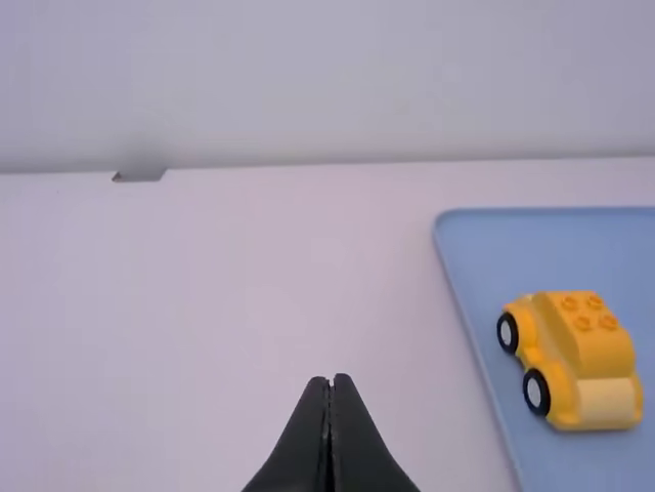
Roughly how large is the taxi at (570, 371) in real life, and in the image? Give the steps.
Real size ~ 8.5 cm
Endpoints: (555, 291), (582, 430)
Size in the image = sqrt((582 - 555)**2 + (430 - 291)**2) = 142 px
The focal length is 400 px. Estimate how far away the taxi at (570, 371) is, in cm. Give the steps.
Depth = focal length * real size / size in the image = 400 * 8.5 / 142 = 23.9 cm
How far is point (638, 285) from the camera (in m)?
0.349
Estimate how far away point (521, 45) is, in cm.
48.1
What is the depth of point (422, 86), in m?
0.508
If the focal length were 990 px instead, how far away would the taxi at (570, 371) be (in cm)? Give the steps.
Depth = focal length * real size / size in the image = 990 * 8.5 / 142 = 59.3 cm
